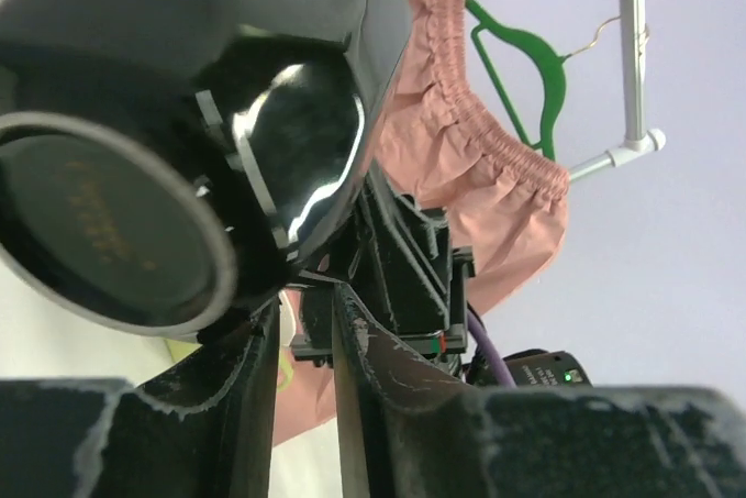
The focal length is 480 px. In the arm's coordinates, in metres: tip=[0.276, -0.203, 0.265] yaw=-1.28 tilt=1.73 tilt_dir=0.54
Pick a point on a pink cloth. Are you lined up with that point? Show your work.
Pink cloth: at (453, 162)
Spot straight below the gripper: left of the image
Gap right in the image ~ 0.197 m
Gap up in the image ~ 0.374 m
Image right, in the arm's axes = (cos(yaw), sin(yaw)) = (cos(-1.28), sin(-1.28)) = (0.287, -0.958)
Image up, in the arm's axes = (-sin(yaw), cos(yaw)) = (0.958, 0.287)
Move = gap right * image right + gap up * image up = 0.197 * (0.287, -0.958) + 0.374 * (0.958, 0.287) = (0.415, -0.081) m
New position = tip + move = (0.276, -0.203) + (0.415, -0.081) = (0.691, -0.284) m
Length of the move = sqrt(0.415**2 + (-0.081)**2) = 0.423 m
Lined up (within 0.02 m)? 0.423 >= 0.02, so no
